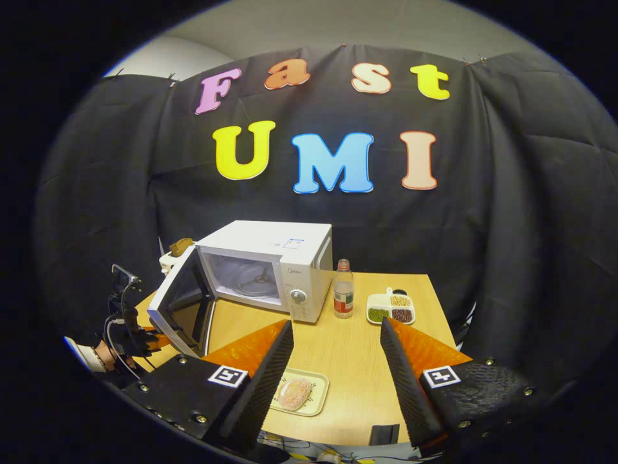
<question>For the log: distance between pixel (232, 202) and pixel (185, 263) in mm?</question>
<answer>Going straight from pixel (232, 202) to pixel (185, 263) covers 515 mm.</answer>
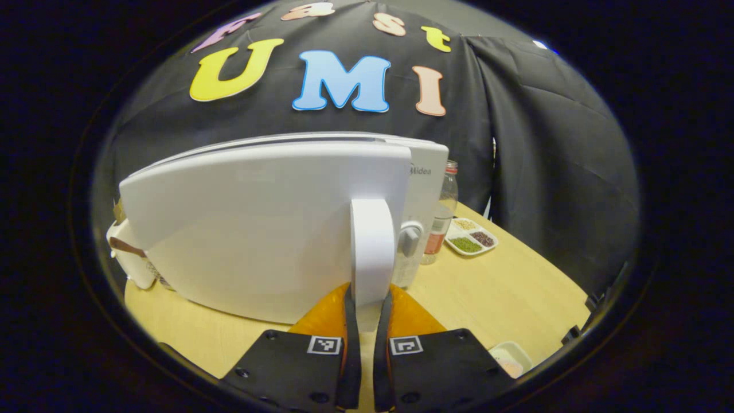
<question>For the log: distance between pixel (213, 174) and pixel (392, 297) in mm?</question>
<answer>Going straight from pixel (213, 174) to pixel (392, 297) covers 151 mm.</answer>
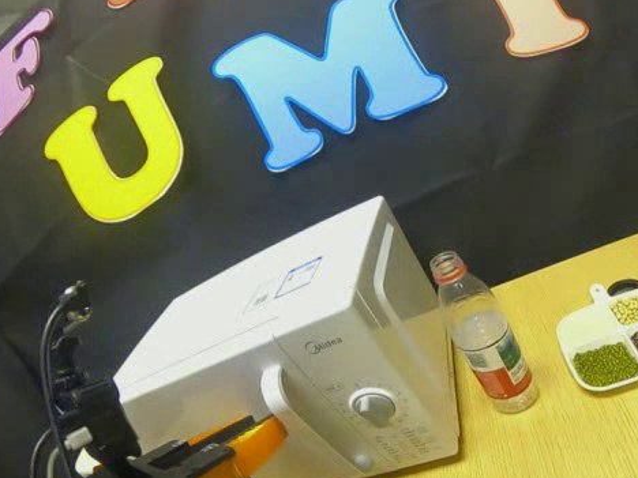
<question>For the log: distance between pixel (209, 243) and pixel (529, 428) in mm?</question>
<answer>Going straight from pixel (209, 243) to pixel (529, 428) covers 661 mm.</answer>
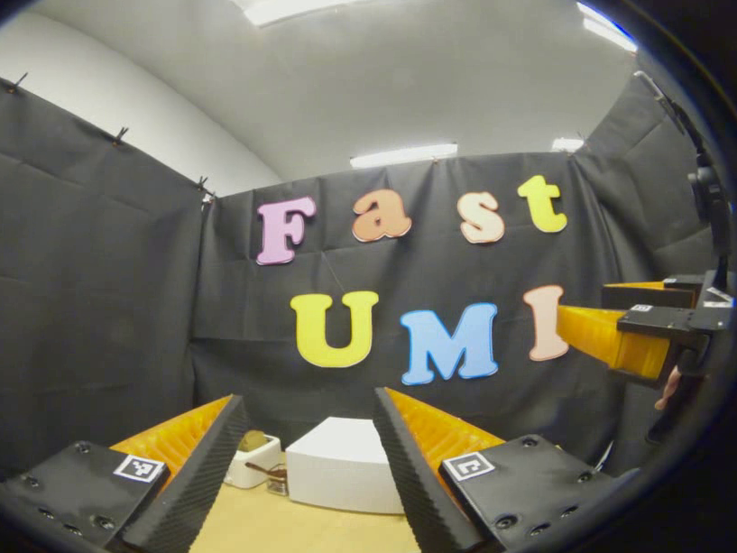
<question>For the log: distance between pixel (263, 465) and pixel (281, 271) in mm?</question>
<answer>Going straight from pixel (263, 465) to pixel (281, 271) covers 878 mm.</answer>
